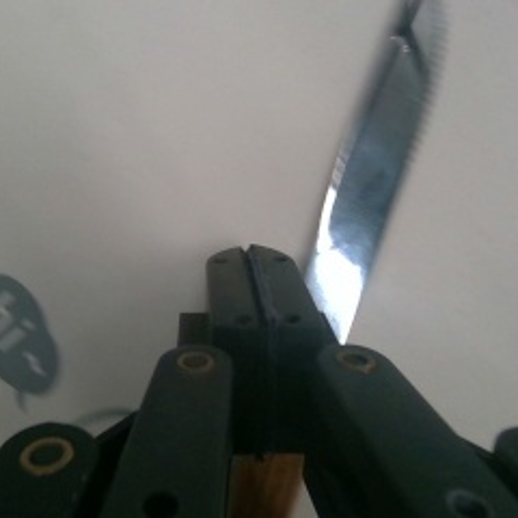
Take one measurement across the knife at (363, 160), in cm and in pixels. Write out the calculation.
True span: about 1.6 cm
Edges: (340, 152), (403, 174)
Span in pixels = sqrt((403 - 340)^2 + (174 - 152)^2) = 67 px
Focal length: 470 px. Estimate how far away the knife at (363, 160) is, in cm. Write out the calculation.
Distance = focal length * true span / span in pixels = 470 * 1.6 / 67 = 11.2 cm
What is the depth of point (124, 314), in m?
0.12
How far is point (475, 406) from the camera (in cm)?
10.8
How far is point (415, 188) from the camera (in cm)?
11.5
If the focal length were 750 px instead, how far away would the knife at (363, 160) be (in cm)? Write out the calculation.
Distance = focal length * true span / span in pixels = 750 * 1.6 / 67 = 17.9 cm
